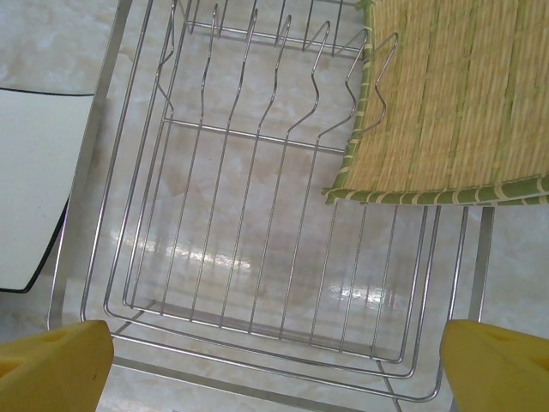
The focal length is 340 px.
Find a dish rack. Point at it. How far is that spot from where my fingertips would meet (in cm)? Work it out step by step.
Where the fingertips would meet: at (276, 337), depth ≈ 9.3 cm
Dish rack: at (302, 302), depth ≈ 35.3 cm
Forward = object depth - fingertip depth = 35.3 - 9.3 = 26.0 cm
Right of the fingertips ≈ 2.8 cm
Down from the fingertips ≈ 6.2 cm
Straight-line distance = √(forward² + right² + down²) = √(26.0² + 2.8² + 6.2²) = 26.9 cm
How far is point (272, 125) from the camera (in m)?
0.369
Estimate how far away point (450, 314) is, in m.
0.338
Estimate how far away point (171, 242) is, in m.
0.364
